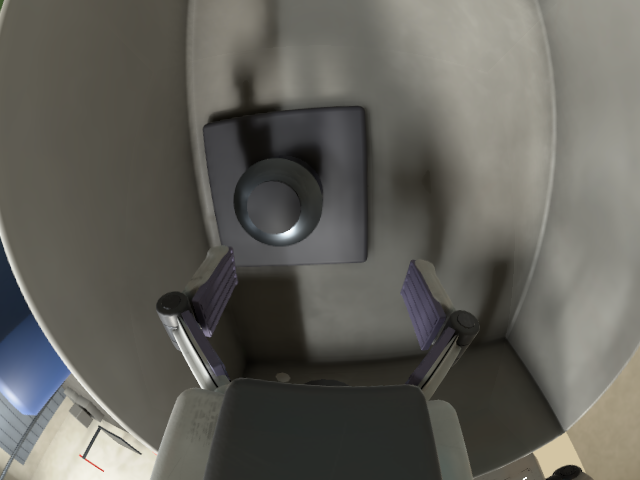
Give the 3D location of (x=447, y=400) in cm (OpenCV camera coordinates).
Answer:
(13.9, 17.5, 20.6)

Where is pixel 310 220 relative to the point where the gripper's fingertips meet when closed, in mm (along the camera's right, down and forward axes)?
(-7, -30, 22)

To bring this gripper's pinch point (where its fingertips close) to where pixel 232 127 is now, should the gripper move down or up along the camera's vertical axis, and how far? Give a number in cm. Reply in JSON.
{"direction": "up", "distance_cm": 10.4}

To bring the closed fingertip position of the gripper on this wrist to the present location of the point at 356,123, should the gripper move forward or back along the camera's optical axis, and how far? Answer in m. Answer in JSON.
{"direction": "forward", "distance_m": 0.031}

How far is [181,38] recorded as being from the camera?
138mm

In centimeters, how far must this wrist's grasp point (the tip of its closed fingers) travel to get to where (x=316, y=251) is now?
7.2

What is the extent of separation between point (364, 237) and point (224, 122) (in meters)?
0.146

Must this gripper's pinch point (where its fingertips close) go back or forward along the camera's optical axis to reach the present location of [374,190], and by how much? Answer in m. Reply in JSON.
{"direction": "forward", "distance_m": 0.064}

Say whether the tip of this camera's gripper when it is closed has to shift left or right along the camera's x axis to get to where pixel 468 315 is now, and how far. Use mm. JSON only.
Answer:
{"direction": "right", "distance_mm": 63}

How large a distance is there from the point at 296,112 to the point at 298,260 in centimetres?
12.0

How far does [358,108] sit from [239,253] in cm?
15.4

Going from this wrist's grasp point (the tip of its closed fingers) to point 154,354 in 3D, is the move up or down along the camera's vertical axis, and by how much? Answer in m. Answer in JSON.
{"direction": "down", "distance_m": 0.057}

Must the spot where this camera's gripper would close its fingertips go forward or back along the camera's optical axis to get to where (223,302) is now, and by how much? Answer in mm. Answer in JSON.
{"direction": "back", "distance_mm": 19}

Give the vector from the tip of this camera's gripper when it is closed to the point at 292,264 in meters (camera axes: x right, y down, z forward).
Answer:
(-0.024, 0.004, 0.078)

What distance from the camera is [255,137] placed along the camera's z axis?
172mm

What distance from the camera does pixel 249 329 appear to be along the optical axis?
26.3 cm

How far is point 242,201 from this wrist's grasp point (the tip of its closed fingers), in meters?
0.067

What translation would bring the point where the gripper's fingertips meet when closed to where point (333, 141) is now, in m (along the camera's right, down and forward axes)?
(0.009, -0.090, 0.037)

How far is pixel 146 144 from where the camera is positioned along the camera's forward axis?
12.6cm

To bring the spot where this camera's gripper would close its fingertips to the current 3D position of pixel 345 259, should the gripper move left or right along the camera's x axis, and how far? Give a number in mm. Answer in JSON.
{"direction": "right", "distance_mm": 21}
